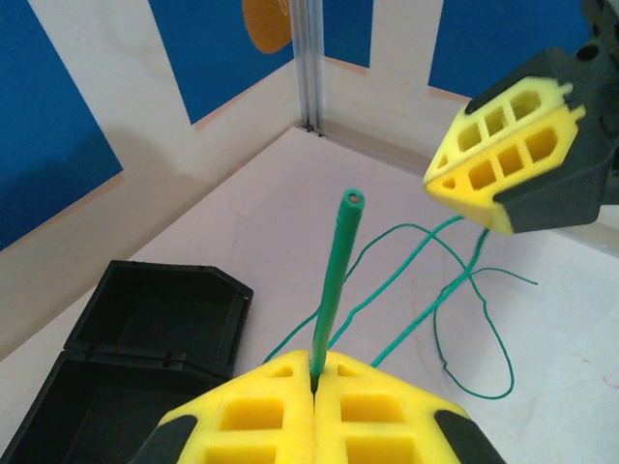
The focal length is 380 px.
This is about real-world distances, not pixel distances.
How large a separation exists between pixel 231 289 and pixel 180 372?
0.12 meters

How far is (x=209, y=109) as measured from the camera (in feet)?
1.97

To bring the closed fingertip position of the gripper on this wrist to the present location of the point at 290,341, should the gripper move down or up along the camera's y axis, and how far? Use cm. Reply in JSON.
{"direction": "down", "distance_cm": 10.5}

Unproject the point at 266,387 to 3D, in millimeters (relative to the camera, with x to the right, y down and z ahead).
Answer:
(-9, 31, 74)

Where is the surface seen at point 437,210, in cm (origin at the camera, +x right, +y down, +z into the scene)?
(20.4, -3.4, 60.9)

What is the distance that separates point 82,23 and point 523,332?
62.4 cm

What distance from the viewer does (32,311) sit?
19.86 inches

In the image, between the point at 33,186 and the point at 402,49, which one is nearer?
the point at 33,186

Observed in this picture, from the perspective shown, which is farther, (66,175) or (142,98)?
(142,98)

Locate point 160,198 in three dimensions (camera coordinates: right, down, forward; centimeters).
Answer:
(-23.7, -5.2, 59.8)

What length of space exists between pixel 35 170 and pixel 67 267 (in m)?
0.15

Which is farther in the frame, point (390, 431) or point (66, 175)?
point (66, 175)

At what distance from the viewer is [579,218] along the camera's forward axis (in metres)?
0.15

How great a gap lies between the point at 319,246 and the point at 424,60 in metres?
0.34

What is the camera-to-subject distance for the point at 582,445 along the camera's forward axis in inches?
15.34

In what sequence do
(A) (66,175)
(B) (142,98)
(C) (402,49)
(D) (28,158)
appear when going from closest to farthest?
(D) (28,158) → (A) (66,175) → (B) (142,98) → (C) (402,49)

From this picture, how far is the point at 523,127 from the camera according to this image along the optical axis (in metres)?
0.14

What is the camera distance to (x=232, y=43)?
579mm

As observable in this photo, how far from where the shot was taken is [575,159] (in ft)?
0.41

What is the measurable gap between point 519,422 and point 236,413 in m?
0.45

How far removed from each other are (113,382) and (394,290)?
0.37 meters

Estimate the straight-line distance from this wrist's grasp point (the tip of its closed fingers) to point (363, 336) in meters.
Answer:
0.40

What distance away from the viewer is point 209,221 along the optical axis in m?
0.62

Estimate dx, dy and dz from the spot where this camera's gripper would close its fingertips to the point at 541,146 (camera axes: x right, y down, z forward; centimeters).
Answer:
(8.4, -6.6, 4.6)

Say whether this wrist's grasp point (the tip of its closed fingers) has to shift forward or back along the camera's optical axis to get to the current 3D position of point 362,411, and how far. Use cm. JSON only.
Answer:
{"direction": "back", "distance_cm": 1.9}

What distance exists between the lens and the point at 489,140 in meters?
0.15

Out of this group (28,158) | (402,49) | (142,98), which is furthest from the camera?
(402,49)
